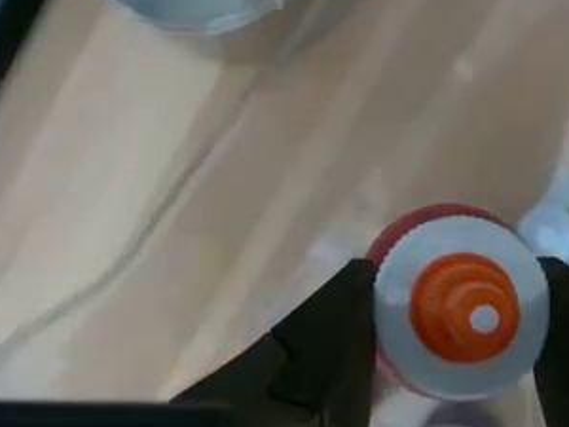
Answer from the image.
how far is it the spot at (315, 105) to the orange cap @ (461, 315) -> around 16.1 centimeters
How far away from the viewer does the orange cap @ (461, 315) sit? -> around 8.3 centimeters
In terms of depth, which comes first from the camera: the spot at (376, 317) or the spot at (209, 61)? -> the spot at (376, 317)
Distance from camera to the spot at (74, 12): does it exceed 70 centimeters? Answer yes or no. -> no
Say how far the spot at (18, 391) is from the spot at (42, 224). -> around 7.2 centimeters
